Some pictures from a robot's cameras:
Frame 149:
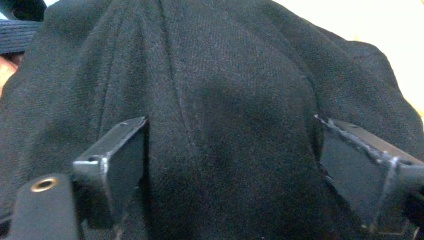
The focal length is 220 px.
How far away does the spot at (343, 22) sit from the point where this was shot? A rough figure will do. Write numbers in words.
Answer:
eight inches
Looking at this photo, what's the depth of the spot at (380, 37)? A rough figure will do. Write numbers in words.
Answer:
eight inches
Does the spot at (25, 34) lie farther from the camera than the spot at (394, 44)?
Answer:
yes
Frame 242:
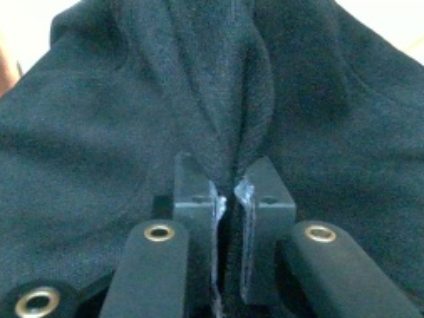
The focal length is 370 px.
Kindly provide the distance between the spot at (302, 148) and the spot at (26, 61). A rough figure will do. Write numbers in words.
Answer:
eleven inches
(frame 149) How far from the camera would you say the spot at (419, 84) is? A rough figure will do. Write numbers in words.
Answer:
seven inches
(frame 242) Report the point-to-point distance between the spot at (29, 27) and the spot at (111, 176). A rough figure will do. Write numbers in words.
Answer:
ten inches
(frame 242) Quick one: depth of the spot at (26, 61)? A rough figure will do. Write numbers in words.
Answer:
thirteen inches
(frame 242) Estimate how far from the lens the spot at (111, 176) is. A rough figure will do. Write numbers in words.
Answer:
six inches
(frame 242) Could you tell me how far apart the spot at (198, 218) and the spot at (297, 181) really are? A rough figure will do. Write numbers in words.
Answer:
three inches
